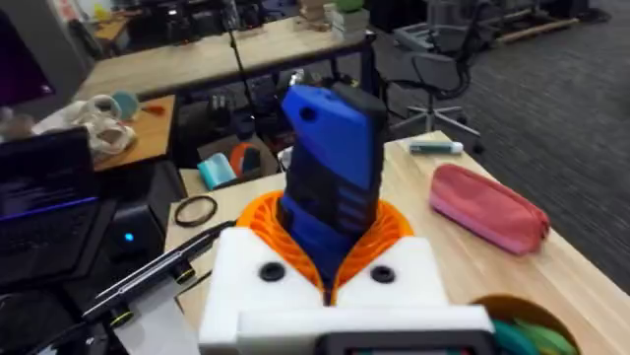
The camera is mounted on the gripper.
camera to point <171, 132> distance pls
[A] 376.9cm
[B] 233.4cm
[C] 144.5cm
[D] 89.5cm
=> C
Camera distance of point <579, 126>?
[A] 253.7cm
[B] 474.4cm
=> A
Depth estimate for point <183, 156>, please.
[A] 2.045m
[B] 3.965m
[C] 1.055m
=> A
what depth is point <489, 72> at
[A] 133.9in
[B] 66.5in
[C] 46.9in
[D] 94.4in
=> A
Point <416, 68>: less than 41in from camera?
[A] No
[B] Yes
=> A
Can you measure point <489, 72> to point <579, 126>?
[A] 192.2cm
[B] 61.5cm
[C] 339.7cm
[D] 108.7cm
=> D
